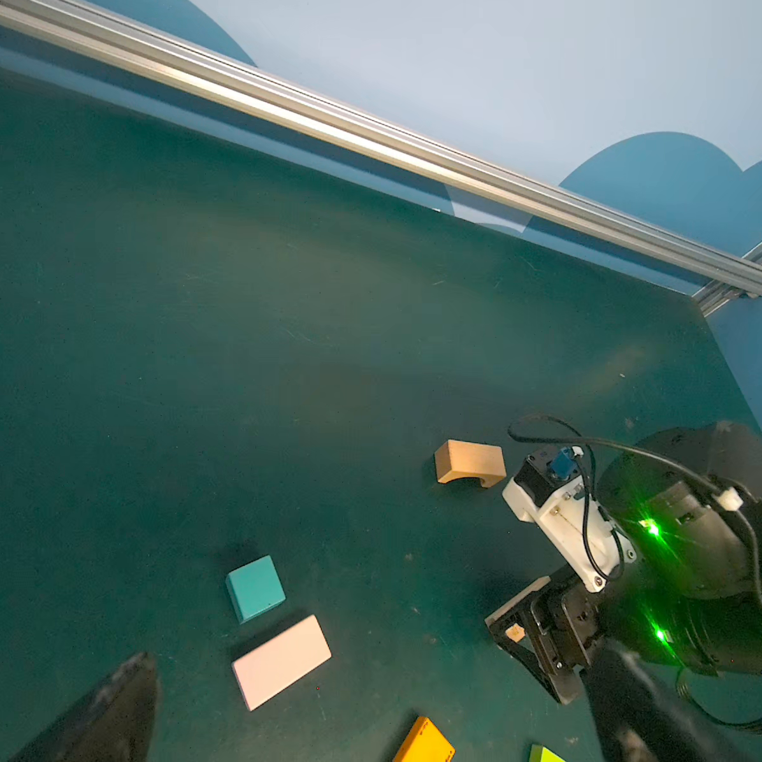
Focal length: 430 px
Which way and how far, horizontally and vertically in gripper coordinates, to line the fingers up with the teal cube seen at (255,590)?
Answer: Left: 7.4cm; down: 13.3cm.
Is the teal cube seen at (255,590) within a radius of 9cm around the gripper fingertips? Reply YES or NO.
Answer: NO.
